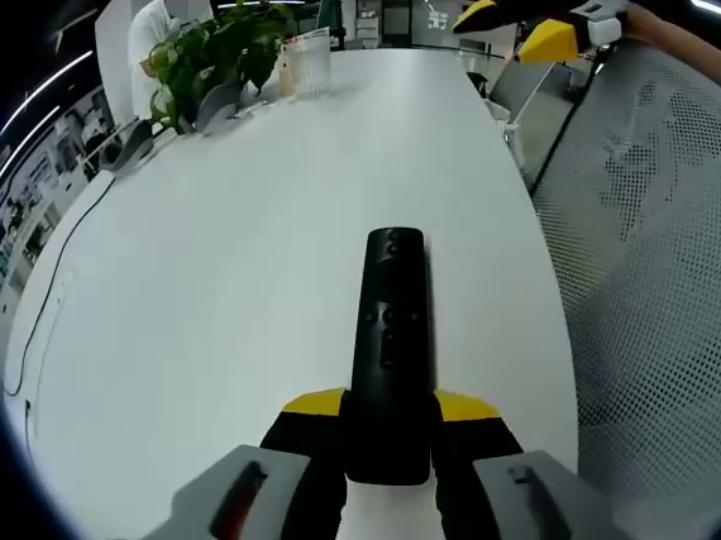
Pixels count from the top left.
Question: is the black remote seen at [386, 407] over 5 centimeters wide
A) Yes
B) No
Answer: B) No

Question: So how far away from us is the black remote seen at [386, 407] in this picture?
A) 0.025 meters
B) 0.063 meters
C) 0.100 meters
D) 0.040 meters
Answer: C) 0.100 meters

